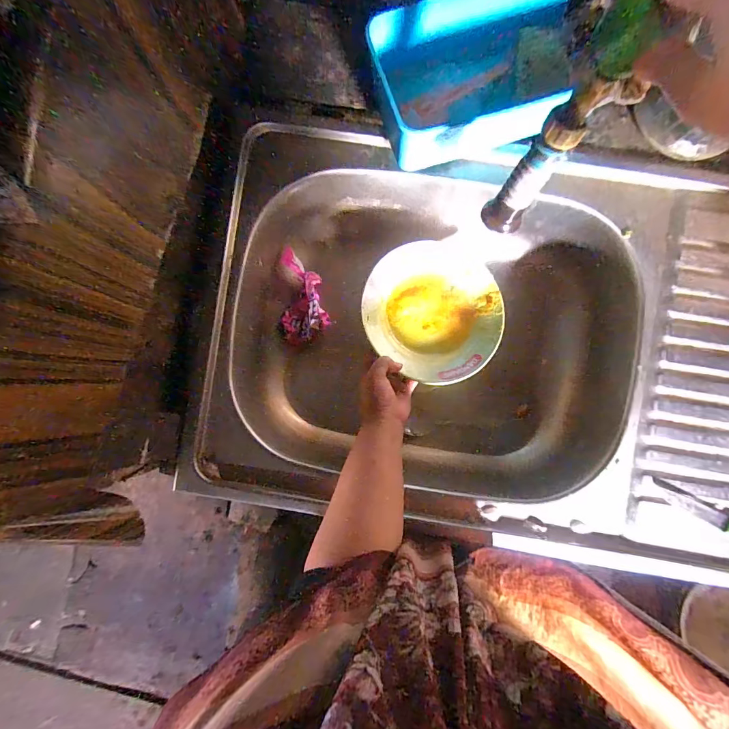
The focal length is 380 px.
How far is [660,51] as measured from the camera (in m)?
0.205

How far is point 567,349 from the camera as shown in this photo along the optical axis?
581mm

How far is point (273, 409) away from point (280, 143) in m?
0.364

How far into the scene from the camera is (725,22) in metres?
0.175

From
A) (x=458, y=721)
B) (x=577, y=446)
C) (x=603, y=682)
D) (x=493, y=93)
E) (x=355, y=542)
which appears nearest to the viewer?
(x=458, y=721)

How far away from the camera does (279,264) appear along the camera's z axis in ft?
1.897

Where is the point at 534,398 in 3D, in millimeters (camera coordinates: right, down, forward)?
(274, 54, 614)

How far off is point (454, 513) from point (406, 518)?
6.3 centimetres

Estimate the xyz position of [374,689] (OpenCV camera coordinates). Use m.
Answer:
(0.005, 0.174, 0.204)

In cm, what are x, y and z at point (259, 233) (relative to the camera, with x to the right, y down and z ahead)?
(-14.2, -17.8, 51.6)

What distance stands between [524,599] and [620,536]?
0.183 metres

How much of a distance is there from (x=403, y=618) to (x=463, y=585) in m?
0.150

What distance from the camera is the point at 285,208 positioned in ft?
1.761

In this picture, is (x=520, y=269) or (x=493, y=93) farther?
(x=520, y=269)

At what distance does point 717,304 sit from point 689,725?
0.435 metres

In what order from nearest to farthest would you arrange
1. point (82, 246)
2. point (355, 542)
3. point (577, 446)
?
point (82, 246), point (355, 542), point (577, 446)

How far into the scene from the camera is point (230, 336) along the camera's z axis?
50.4cm

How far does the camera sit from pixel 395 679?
0.212 m

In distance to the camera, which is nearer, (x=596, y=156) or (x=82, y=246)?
(x=82, y=246)

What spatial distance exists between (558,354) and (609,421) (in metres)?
0.122

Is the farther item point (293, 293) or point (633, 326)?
point (293, 293)

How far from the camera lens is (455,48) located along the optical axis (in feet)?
1.478

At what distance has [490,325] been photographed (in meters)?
0.547
